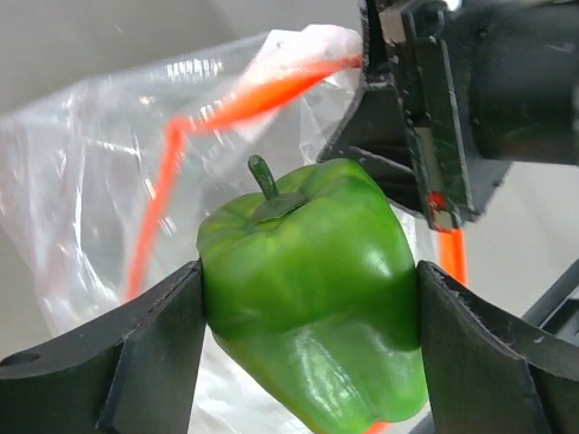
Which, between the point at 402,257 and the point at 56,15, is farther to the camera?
the point at 56,15

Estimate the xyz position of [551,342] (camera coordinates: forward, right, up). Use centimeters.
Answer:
(8.2, 4.8, -2.3)

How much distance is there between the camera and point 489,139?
15.1 cm

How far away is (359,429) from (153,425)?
6.9cm

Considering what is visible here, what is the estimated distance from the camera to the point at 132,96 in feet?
0.905

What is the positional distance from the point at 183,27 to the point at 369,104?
5.94 inches

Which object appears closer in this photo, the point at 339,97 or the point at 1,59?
the point at 1,59

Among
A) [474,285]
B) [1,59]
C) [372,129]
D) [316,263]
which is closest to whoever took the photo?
[316,263]

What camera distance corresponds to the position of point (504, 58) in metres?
0.138

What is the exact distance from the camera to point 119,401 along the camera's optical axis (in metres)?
0.081

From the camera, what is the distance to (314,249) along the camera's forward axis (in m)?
0.123

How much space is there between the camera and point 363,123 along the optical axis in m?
0.204

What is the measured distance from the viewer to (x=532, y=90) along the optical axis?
0.134 m

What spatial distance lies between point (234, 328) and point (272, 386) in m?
0.021

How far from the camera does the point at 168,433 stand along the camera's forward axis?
0.352 feet

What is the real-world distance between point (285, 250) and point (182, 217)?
0.179m

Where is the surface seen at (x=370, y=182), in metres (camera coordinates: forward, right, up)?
(0.146, 0.026, 0.011)
